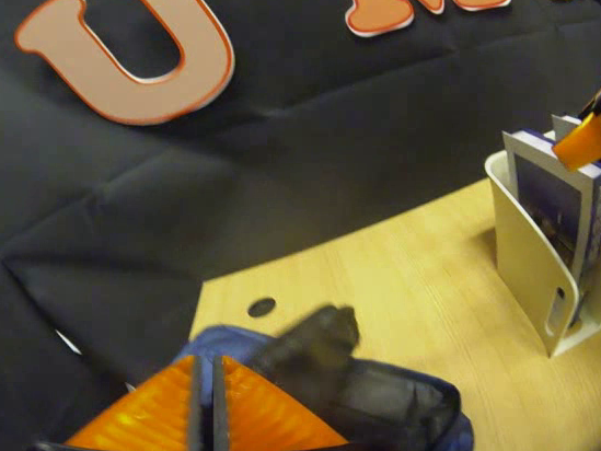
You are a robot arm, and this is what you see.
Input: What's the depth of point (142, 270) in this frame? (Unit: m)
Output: Somewhere near 0.681 m.
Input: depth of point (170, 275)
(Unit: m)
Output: Estimated at 0.716 m.
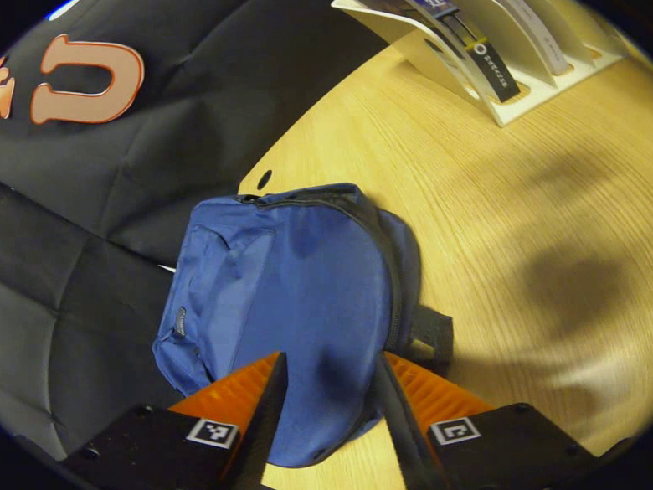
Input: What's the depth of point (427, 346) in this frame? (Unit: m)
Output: Somewhere near 0.188 m.
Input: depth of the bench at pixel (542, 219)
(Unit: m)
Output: Estimated at 0.164 m.
